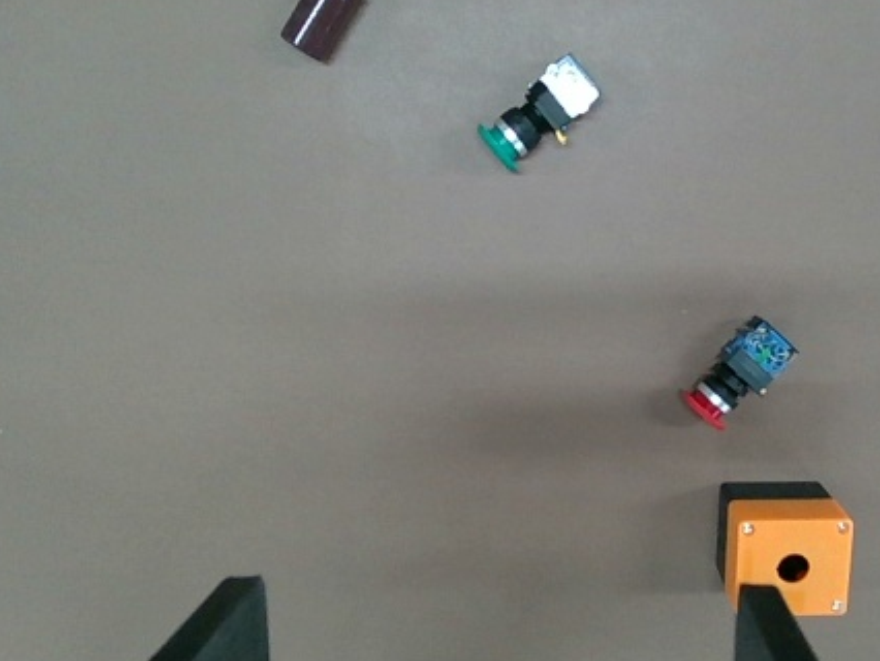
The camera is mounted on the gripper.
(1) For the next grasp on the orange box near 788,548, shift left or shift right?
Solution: Right.
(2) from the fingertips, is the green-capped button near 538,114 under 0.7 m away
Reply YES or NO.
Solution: YES.
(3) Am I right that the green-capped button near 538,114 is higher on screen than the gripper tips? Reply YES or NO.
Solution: YES.
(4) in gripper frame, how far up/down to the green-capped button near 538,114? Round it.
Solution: Up 0.14 m.
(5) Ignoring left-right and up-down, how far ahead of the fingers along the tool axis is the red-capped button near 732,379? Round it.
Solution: 0.38 m.
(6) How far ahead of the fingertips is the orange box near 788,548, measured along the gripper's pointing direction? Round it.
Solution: 0.35 m.
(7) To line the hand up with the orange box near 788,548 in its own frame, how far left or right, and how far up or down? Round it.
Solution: Right 0.17 m, down 0.14 m.
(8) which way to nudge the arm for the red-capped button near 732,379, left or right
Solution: Right.
